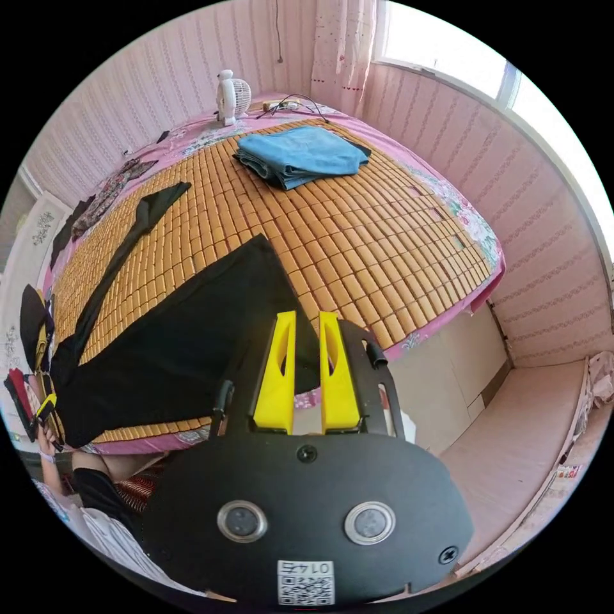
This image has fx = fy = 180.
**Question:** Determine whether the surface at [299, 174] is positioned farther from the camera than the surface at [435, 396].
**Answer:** no

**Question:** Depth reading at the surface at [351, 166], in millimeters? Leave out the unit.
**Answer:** 300

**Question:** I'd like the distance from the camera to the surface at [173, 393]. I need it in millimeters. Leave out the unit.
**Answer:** 197

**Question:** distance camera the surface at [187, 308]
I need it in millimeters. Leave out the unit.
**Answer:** 230

